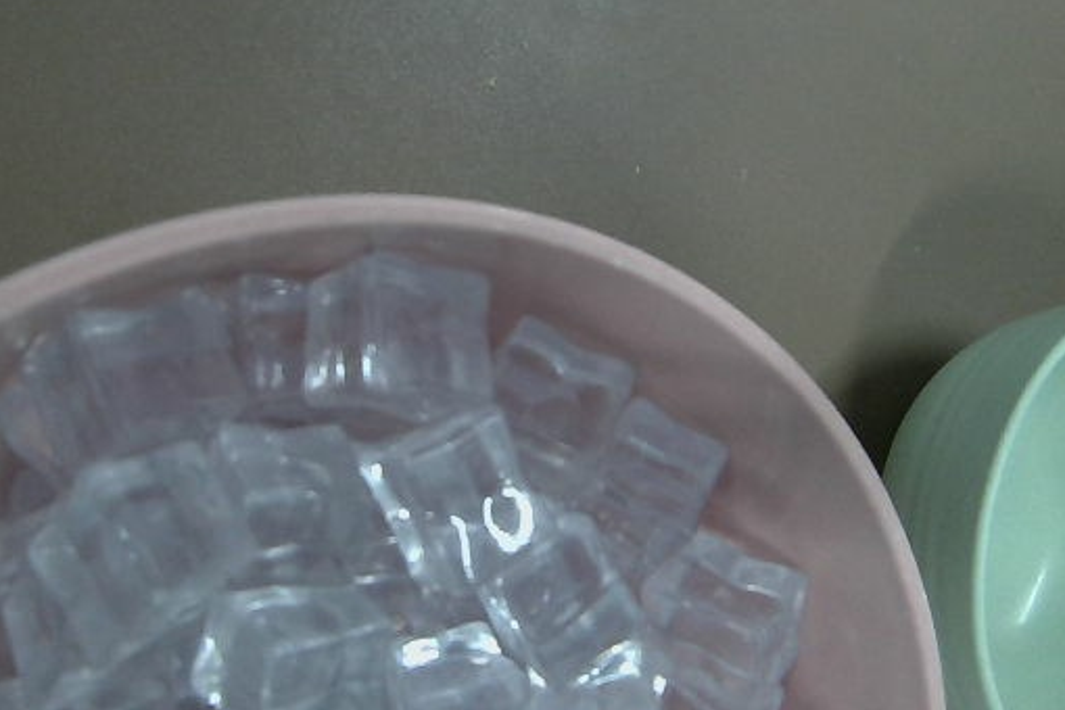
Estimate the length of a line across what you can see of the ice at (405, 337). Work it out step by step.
True size ~ 2.9 cm
Edges: (308, 337), (485, 337)
Size in pixels = 485 - 308 = 177 px
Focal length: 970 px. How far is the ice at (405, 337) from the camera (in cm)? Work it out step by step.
Distance = focal length * true size / size in pixels = 970 * 2.9 / 177 = 15.9 cm
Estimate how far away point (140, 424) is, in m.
0.145
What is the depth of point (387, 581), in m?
0.160
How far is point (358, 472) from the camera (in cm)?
15.7
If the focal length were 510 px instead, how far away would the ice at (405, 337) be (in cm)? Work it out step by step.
Distance = focal length * true size / size in pixels = 510 * 2.9 / 177 = 8.4 cm
